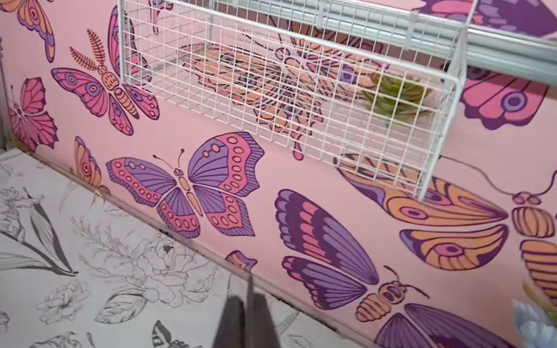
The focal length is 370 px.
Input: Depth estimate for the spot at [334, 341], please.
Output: 55.1cm
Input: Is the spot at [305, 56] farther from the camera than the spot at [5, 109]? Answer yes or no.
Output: no
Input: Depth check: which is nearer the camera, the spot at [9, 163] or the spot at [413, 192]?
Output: the spot at [413, 192]
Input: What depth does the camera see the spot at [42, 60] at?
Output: 62.2cm
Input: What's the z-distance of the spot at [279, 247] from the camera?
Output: 58.4cm
